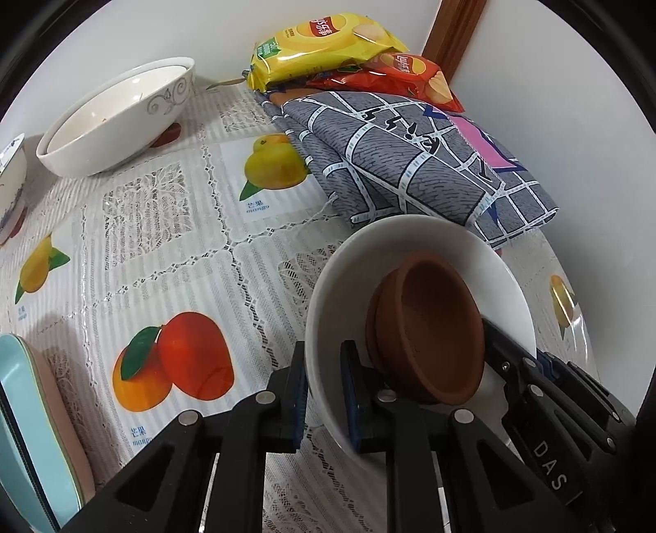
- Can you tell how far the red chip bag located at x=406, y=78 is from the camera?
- 22 cm
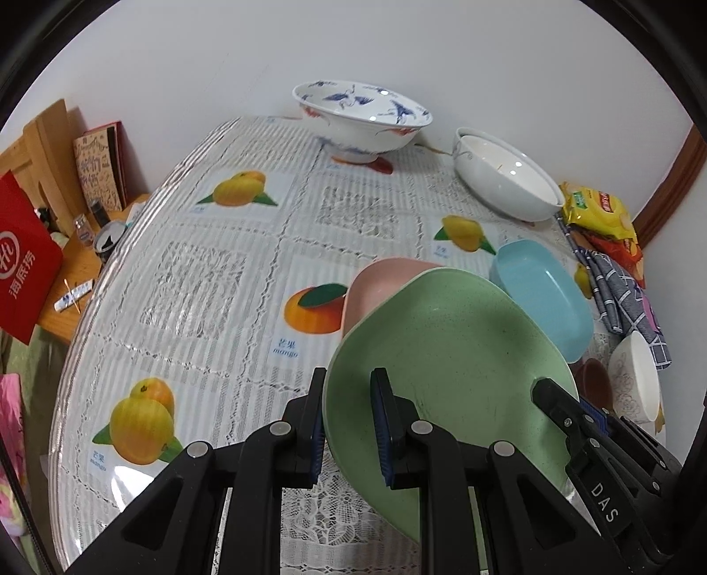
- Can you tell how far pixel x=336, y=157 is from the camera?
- 32 cm
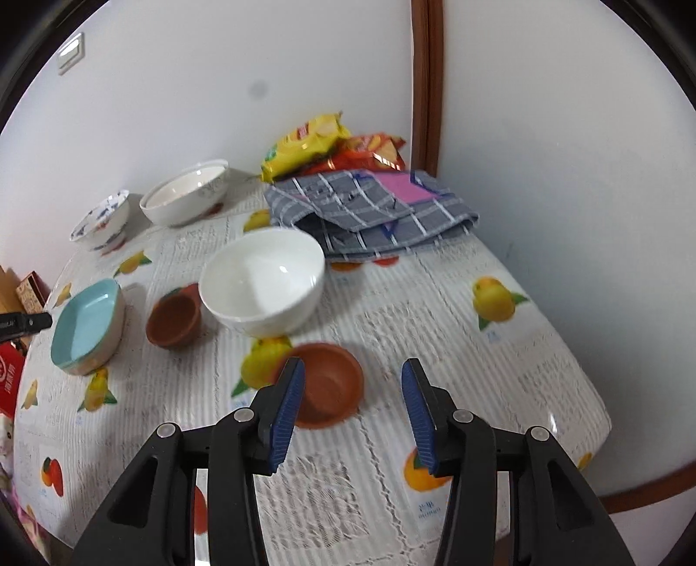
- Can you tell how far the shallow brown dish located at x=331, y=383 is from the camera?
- 21 cm
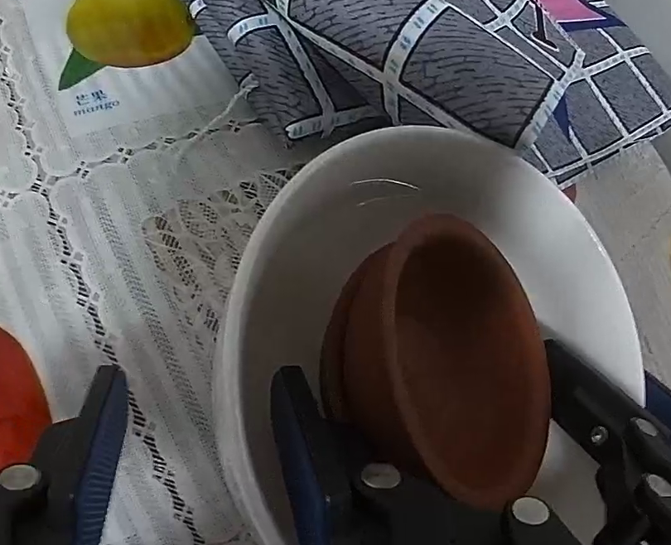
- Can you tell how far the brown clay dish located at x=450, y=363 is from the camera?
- 13 cm
